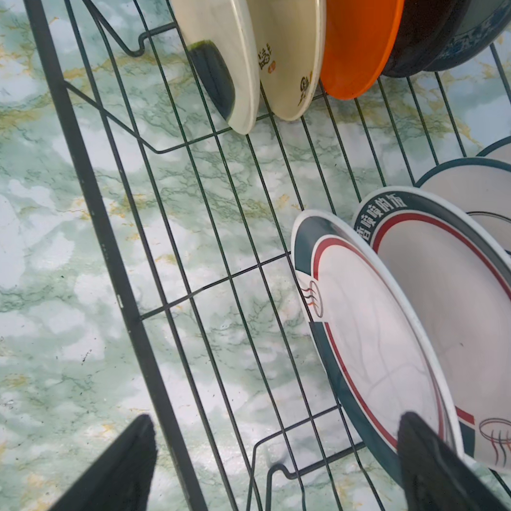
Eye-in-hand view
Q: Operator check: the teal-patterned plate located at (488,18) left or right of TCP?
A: right
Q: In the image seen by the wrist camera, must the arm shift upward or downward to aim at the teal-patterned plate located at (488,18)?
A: up
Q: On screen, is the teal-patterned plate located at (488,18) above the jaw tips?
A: yes
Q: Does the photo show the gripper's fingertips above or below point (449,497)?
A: above
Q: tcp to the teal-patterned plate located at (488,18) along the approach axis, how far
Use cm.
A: 20.7 cm
